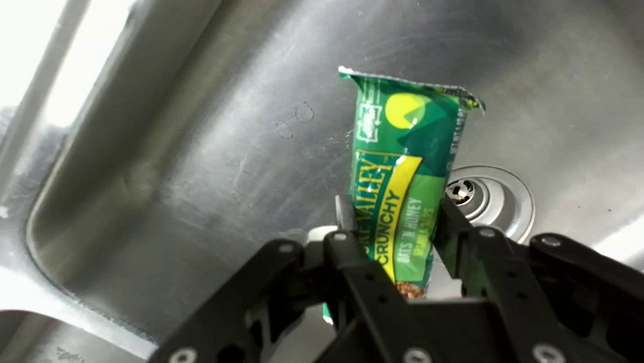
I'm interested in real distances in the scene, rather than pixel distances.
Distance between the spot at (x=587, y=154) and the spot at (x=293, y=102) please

Approx. 243 mm.

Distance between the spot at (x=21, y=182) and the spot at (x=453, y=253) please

Approx. 227 mm.

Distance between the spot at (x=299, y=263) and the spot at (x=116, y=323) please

Approx. 183 mm.

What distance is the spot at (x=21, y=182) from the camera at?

Approx. 204 mm.

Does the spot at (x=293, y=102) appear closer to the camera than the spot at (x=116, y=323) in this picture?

No.

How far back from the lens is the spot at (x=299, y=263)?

Approx. 119 mm.

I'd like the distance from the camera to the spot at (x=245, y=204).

Approx. 339 mm.

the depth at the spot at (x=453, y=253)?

Approx. 142 mm.

